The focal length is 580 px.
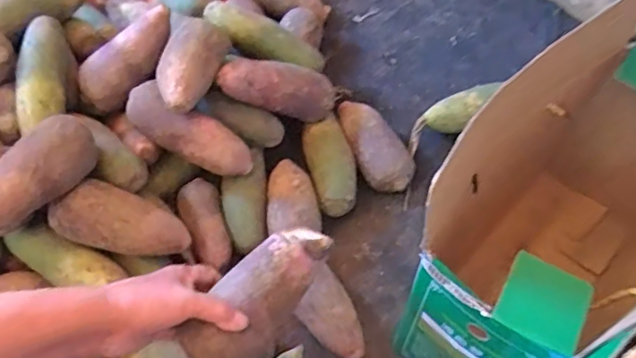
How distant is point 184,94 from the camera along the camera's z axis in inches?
25.92

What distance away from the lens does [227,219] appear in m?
0.72

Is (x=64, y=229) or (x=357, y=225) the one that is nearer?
(x=64, y=229)

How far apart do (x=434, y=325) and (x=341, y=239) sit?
242 millimetres

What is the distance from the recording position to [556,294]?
0.46 m

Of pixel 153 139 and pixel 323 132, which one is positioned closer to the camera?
pixel 153 139

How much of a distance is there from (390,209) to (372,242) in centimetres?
5.2

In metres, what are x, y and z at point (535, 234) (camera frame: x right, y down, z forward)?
(0.292, 0.075, 0.775)

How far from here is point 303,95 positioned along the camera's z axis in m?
0.76

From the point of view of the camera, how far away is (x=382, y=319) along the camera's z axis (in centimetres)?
71.5

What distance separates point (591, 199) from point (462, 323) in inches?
14.72

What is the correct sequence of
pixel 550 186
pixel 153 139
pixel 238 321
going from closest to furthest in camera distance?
pixel 238 321, pixel 153 139, pixel 550 186

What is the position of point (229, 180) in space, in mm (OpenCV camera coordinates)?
(-114, 2, 745)

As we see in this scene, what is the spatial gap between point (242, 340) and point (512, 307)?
0.22m

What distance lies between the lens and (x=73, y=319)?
0.40 m

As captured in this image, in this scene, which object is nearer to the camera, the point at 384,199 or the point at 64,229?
the point at 64,229

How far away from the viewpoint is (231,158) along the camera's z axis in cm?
72.3

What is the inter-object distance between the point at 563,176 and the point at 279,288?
476mm

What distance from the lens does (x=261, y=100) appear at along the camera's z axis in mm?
737

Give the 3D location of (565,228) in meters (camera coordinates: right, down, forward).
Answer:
(0.332, 0.067, 0.772)

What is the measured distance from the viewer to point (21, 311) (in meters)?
0.38

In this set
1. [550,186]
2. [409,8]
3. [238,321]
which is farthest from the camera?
[409,8]

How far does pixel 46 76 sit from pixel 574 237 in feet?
2.30
